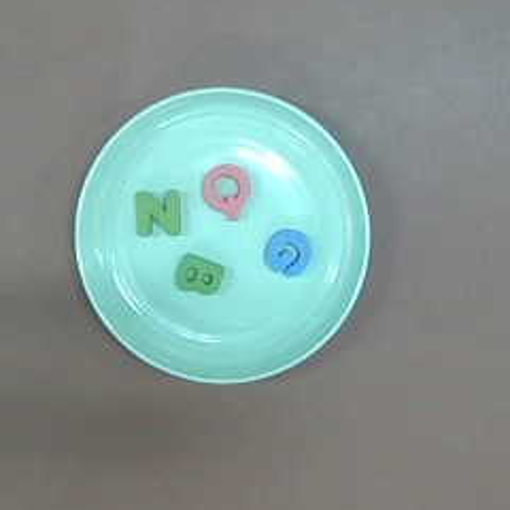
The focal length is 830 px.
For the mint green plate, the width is 7.7 inches.
